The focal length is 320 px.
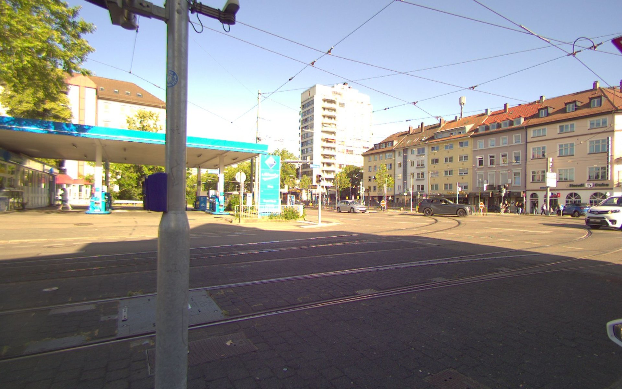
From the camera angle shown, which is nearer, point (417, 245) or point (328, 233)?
point (417, 245)

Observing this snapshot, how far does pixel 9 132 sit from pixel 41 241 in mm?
13585

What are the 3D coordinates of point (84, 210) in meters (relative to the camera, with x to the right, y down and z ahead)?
(-14.89, 0.84, 20.76)

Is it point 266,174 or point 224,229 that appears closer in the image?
point 224,229

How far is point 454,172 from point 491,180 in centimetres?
777

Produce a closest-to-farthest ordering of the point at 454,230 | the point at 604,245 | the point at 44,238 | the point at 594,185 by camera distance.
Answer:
the point at 604,245
the point at 44,238
the point at 454,230
the point at 594,185

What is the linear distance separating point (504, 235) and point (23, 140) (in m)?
28.7

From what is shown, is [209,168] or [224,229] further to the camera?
[209,168]

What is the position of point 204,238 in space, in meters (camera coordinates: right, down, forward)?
(-3.61, 1.32, 10.60)

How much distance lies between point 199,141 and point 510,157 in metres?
55.5

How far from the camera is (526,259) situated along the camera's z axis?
24.8 feet

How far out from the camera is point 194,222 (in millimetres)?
16358

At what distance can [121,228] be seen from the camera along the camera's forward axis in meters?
13.7

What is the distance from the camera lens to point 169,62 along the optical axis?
5.09 ft

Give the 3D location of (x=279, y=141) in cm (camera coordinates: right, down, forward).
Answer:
(-357, -556, 3319)

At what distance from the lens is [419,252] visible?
8017mm

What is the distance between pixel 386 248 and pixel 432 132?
69166 mm

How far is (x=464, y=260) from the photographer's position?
7281mm

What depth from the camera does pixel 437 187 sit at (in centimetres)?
6995

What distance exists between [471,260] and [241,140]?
1905 cm

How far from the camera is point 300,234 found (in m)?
11.9

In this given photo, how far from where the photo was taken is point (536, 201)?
53155 millimetres

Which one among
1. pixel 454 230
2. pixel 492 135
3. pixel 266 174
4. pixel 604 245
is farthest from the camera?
pixel 492 135
